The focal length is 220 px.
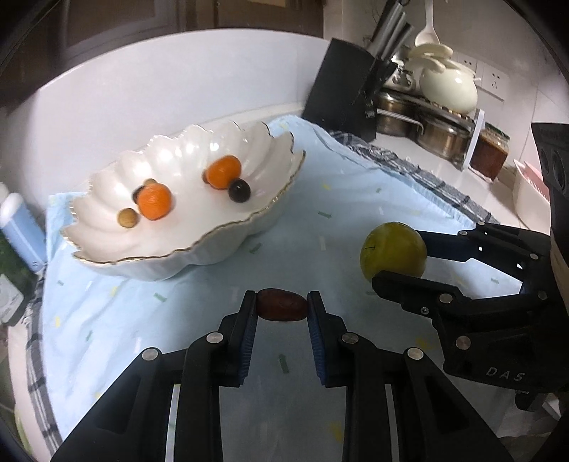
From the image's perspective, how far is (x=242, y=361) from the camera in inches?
2.88

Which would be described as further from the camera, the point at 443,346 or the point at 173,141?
the point at 173,141

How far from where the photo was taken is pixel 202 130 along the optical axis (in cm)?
30.4

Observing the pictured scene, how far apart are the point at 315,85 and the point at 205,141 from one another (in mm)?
278

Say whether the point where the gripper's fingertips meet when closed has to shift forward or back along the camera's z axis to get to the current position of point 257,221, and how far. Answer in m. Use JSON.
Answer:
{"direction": "forward", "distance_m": 0.033}

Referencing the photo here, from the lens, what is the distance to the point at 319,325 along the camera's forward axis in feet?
0.29

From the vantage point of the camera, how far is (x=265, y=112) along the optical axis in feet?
1.38

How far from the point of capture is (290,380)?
129 mm

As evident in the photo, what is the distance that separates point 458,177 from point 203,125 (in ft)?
1.79

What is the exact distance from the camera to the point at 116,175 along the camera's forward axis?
24.3cm

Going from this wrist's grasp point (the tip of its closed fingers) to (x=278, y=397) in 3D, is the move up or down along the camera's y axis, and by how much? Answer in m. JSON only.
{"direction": "down", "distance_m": 0.070}

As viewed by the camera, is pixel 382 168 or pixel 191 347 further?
pixel 382 168

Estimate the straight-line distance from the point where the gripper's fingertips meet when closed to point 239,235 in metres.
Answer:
0.06

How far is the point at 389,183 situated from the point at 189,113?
0.35 m

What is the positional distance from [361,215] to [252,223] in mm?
144

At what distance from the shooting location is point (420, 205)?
25.9 centimetres

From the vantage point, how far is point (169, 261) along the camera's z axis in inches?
5.15

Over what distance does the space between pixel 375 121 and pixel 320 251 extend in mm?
384

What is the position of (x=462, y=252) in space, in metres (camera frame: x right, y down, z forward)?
(0.127, 0.007, 0.115)

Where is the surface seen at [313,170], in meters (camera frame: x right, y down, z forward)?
(0.047, -0.107, 0.316)

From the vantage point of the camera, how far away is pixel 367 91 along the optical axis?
0.33m

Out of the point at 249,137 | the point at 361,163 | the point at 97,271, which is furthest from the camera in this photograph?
the point at 361,163

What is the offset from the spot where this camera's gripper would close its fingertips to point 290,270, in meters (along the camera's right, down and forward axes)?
(0.008, -0.009, 0.063)

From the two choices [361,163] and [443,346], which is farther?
[361,163]

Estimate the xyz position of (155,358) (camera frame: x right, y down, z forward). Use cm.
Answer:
(-4.6, 4.3, 6.2)

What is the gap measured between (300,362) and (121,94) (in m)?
0.41

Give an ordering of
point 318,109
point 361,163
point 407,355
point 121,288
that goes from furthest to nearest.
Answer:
point 318,109, point 361,163, point 121,288, point 407,355
